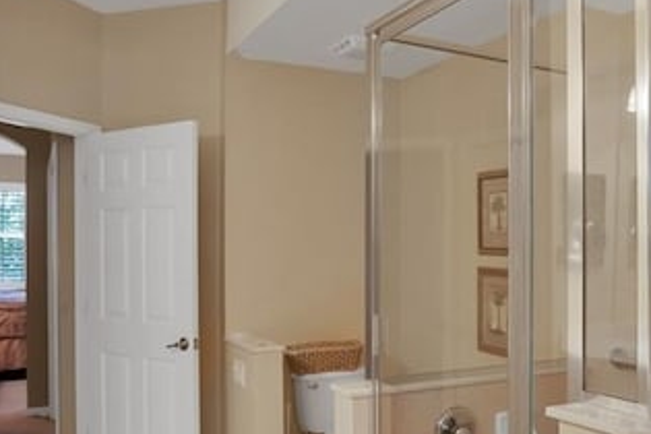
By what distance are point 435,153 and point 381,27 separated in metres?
0.47

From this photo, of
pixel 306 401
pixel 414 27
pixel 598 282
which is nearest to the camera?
pixel 598 282

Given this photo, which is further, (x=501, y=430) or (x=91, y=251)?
(x=91, y=251)

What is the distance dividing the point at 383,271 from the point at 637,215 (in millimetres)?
1164

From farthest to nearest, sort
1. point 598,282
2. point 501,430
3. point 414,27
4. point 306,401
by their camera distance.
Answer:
point 306,401, point 414,27, point 501,430, point 598,282

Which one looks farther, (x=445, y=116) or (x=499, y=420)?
(x=445, y=116)

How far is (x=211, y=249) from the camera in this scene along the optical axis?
3.70m

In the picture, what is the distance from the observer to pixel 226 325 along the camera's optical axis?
361 centimetres

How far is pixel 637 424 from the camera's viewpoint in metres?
1.15

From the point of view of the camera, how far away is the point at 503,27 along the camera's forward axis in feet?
5.95

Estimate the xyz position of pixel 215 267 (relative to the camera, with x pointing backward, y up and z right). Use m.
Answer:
(-3.67, -0.28, -0.57)

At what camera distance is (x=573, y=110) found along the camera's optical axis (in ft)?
4.71

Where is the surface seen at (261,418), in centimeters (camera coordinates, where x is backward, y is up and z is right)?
(-310, -95, -29)

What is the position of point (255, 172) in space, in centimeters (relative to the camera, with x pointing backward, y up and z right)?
(-367, 24, -36)

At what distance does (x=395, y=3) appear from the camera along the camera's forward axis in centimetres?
276

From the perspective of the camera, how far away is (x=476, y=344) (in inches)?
78.1

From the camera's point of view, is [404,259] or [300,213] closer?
[404,259]

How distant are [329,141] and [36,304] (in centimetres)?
315

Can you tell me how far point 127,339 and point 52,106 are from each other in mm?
1266

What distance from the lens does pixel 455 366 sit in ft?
6.86

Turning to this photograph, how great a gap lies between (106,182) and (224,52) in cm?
95

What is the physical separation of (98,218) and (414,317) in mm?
2228

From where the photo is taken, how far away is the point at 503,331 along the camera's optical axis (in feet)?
5.84
